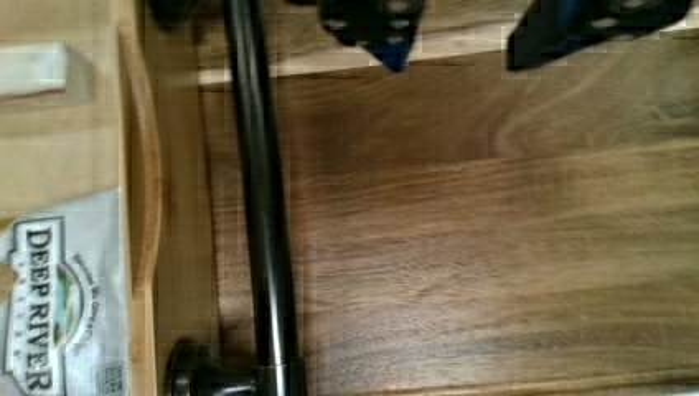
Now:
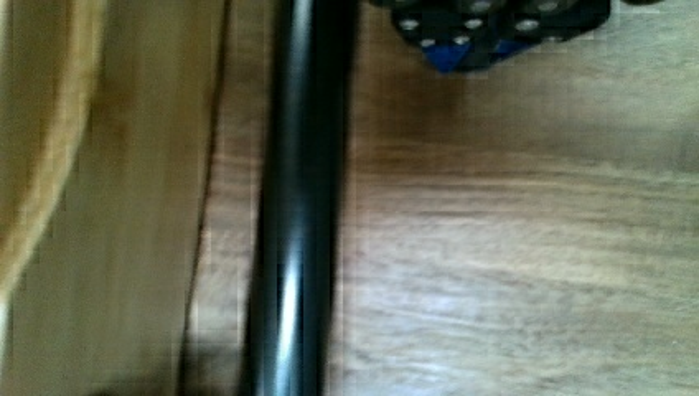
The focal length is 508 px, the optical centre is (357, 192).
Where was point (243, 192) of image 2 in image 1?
[234, 227]
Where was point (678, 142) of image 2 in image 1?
[465, 146]
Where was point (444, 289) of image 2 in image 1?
[358, 255]
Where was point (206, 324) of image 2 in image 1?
[230, 307]
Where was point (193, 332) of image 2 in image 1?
[223, 312]
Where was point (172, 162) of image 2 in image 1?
[194, 217]
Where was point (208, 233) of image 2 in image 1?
[219, 255]
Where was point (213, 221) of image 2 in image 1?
[220, 248]
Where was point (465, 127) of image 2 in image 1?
[351, 163]
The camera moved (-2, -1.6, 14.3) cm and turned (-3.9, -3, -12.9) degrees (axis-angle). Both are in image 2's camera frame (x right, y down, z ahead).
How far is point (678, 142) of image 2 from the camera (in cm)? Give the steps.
Same point in image 1: (465, 146)
Lens distortion: small
Without the rotation = (465, 146) rotated by (3.9, 3, 12.9) degrees = (505, 139)
Parallax in x = 505 - 678 = -173 px
Pixels from centre = 505 - 357 = 148 px
Depth = (focal length * move right - pixels from centre * move ahead) / parallax = (508 * (-2) - 148 * 14.3) / (-173) = (-1016 - 2116.4) / (-173) = -3132.4 / (-173) = 18.1 cm
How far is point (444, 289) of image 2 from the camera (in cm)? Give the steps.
Same point in image 1: (358, 255)
Lens distortion: small
Without the rotation = (358, 255) rotated by (3.9, 3, 12.9) degrees = (374, 222)
Parallax in x = 374 - 444 = -70 px
Pixels from centre = 374 - 357 = 17 px
Depth = (focal length * move right - pixels from centre * move ahead) / parallax = (508 * (-2) - 17 * 14.3) / (-70) = (-1016 - 243.1) / (-70) = -1259.1 / (-70) = 18.0 cm
